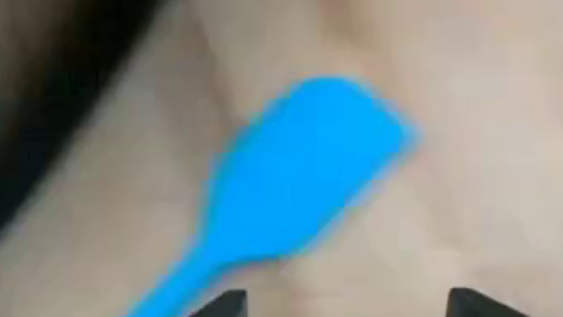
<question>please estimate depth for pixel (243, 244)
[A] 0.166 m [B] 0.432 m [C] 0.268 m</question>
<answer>[A] 0.166 m</answer>
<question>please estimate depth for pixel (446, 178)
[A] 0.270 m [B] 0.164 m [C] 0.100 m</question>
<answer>[B] 0.164 m</answer>
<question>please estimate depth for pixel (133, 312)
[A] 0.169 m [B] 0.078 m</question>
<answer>[A] 0.169 m</answer>
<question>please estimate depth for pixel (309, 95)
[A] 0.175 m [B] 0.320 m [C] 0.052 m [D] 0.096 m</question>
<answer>[A] 0.175 m</answer>
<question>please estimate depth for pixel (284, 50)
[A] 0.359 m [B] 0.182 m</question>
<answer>[B] 0.182 m</answer>
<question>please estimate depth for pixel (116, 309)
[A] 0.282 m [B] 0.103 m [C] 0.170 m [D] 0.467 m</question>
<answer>[C] 0.170 m</answer>
